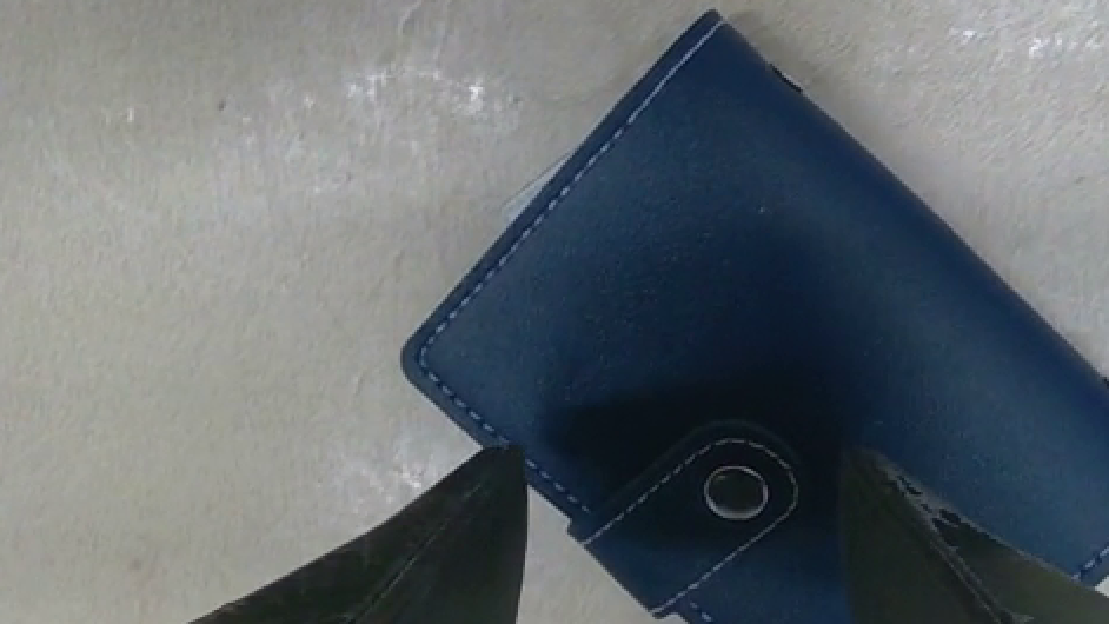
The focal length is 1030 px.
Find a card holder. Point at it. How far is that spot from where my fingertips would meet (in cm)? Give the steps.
Where the fingertips would meet: pixel (681, 485), depth ~ 14.8 cm
Card holder: pixel (728, 314), depth ~ 15.4 cm
Forward = object depth - fingertip depth = 15.4 - 14.8 = 0.6 cm
Right of the fingertips ~ 0.7 cm
Down from the fingertips ~ -2.5 cm
Total distance = sqrt(forward**2 + right**2 + down**2) = sqrt(0.6**2 + 0.7**2 + (-2.5)**2) = 2.7 cm
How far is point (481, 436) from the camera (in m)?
0.163
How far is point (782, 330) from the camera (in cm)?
15.4
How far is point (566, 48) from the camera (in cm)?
16.9
